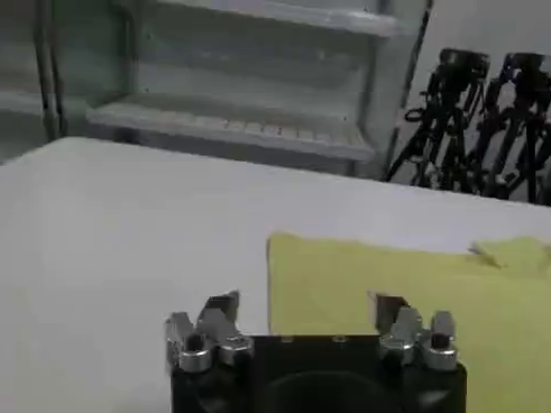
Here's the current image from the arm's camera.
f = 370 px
Is the shirt at pixel column 464, row 303 nearer to the camera than point column 15, row 73, or the other way round?
Answer: the shirt at pixel column 464, row 303
What depth does the camera see point column 158, row 33 at?
Answer: 55.1 in
What distance separates point column 148, row 111 from the camera?
Answer: 48.3 in
Tell me the distance from the viewpoint to point column 195, row 54.
Answer: 56.1 in
Say how much deeper point column 80, row 104 sits than point column 126, row 147.
Answer: 17.2 in
For this image, determine the depth of point column 65, row 296.
Answer: 13.0 in
Distance from the shirt at pixel column 464, row 303 to point column 15, row 73?
Answer: 65.1 in
